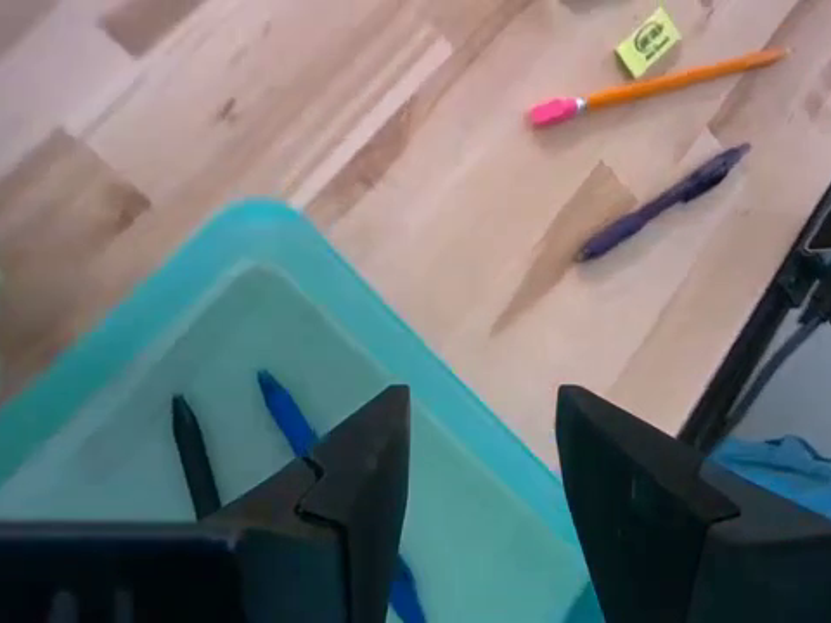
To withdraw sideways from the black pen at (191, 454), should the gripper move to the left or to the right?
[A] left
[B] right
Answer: [B] right
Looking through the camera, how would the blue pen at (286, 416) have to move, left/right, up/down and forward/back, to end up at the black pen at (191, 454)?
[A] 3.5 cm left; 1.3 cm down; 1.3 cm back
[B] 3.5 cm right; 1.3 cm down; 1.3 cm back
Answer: [A] 3.5 cm left; 1.3 cm down; 1.3 cm back
